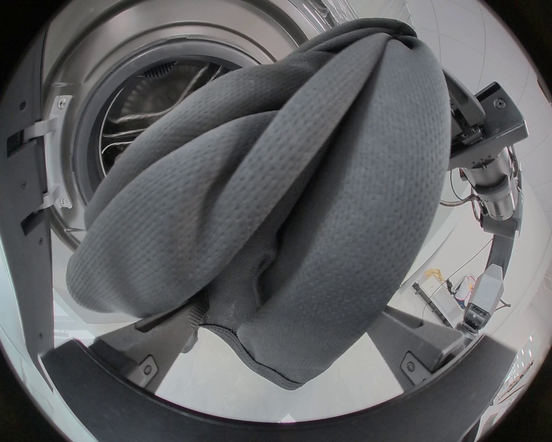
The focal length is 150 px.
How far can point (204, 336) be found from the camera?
1.207 ft

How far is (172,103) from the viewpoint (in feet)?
0.884
